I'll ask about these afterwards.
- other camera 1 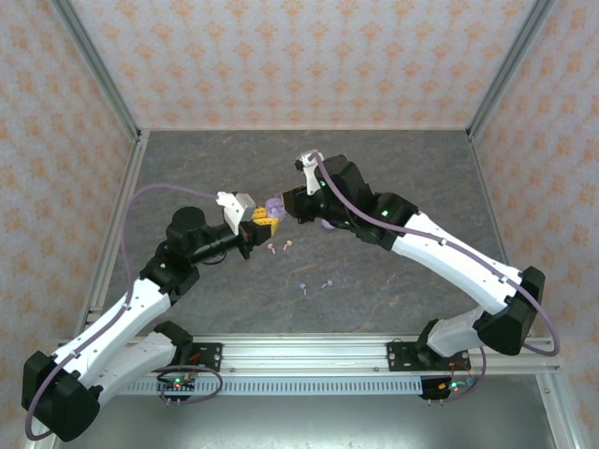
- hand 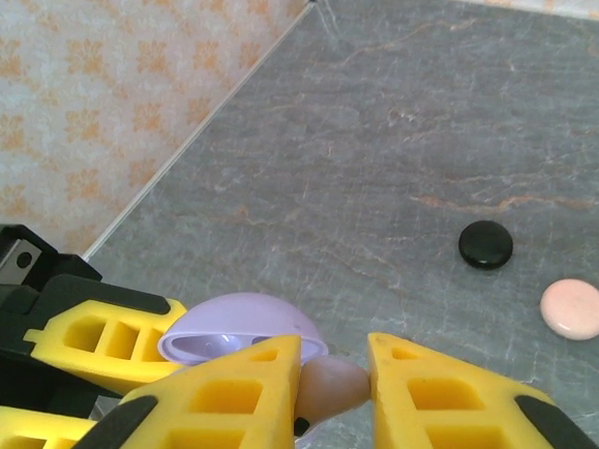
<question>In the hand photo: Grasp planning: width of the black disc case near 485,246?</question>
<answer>4.8 cm</answer>
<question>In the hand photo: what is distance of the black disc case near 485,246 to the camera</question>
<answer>37.8 cm</answer>
